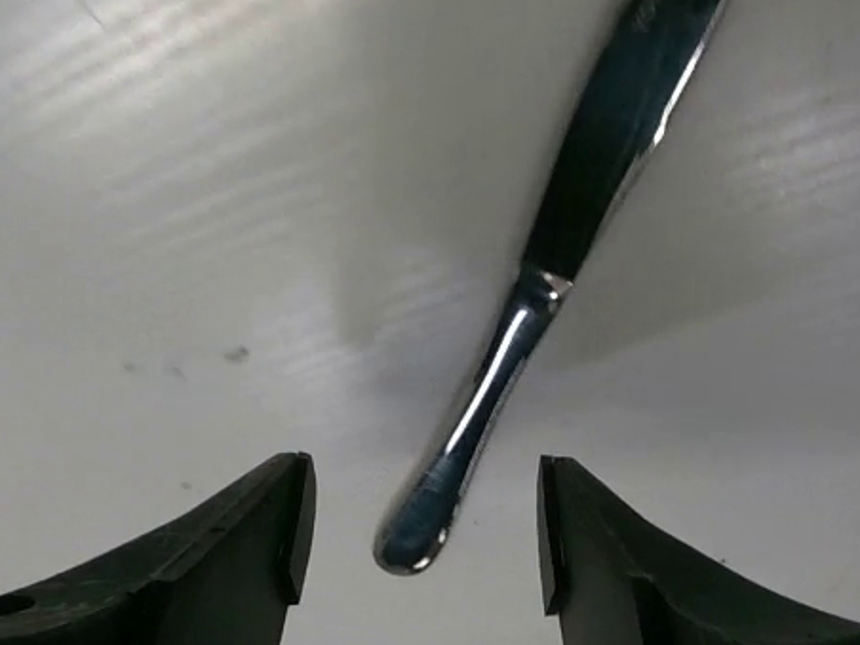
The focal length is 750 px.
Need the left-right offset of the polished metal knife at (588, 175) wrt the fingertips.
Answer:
3.0 centimeters right.
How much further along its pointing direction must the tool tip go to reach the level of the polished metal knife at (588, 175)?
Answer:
3.4 centimeters.
